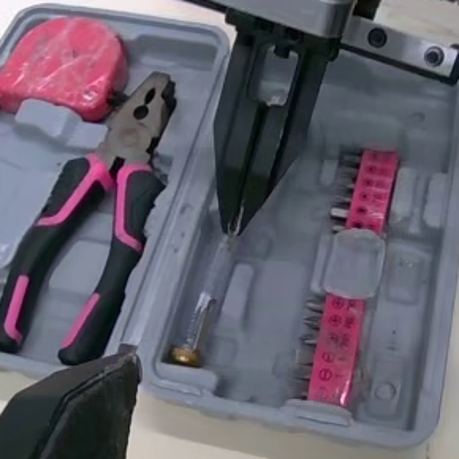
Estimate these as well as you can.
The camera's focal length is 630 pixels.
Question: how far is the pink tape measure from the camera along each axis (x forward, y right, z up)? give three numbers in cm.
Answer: [31.1, -12.3, 12.5]

